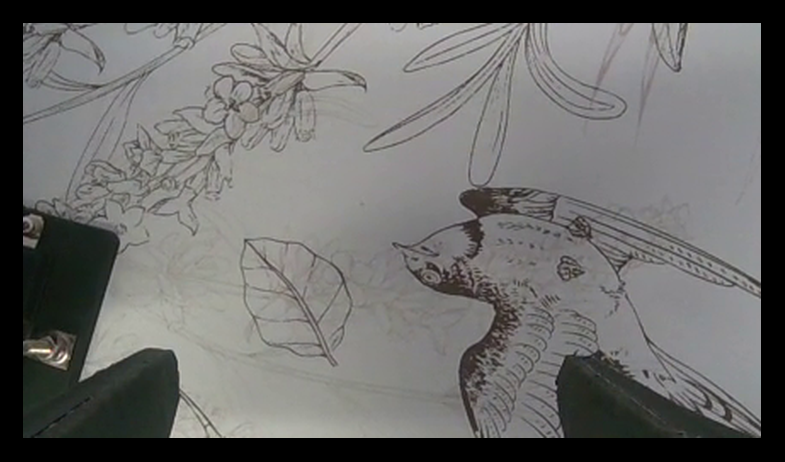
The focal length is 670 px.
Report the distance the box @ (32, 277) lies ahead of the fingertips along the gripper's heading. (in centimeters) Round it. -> Approx. 7 centimetres.
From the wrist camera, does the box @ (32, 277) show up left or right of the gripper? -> Left.
